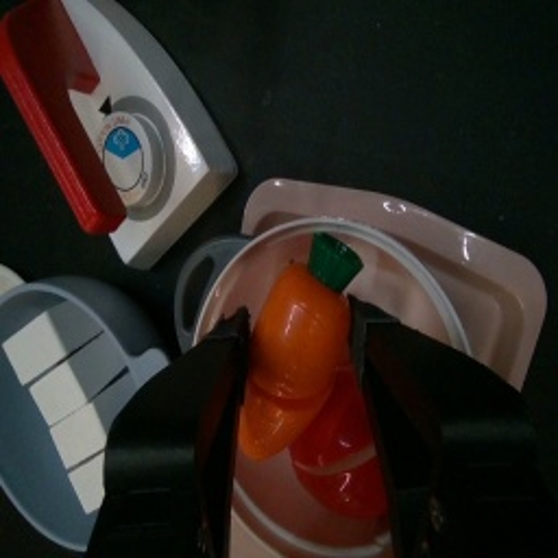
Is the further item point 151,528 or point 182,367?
point 182,367

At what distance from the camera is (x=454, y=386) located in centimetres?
8.0

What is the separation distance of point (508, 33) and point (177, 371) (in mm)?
205

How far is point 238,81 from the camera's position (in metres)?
0.22

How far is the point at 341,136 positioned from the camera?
8.08 inches

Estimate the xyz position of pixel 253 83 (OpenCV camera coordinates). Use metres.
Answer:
(-0.017, -0.091, 0.215)

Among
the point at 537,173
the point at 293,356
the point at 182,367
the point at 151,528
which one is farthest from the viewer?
the point at 537,173

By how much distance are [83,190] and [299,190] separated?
0.364ft

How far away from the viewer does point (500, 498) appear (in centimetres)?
6.8

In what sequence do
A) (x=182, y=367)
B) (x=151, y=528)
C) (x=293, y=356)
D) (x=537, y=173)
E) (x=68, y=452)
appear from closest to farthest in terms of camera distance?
(x=151, y=528) < (x=182, y=367) < (x=293, y=356) < (x=537, y=173) < (x=68, y=452)

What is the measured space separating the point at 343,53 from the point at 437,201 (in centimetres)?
8.4

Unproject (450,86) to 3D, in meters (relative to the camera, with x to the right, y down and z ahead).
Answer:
(0.093, -0.079, 0.187)

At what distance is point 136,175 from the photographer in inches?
7.62

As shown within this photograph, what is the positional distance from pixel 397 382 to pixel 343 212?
10.7cm

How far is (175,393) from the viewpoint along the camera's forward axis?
0.272 feet

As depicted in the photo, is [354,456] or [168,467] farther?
[354,456]

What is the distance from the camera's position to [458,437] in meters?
0.07

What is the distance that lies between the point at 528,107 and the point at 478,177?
0.04 metres

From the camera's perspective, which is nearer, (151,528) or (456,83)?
(151,528)

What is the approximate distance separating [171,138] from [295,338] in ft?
0.42

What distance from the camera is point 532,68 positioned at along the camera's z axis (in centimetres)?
17.6

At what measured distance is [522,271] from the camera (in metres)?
0.17

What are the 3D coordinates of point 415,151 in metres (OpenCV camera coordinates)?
(0.077, -0.054, 0.196)
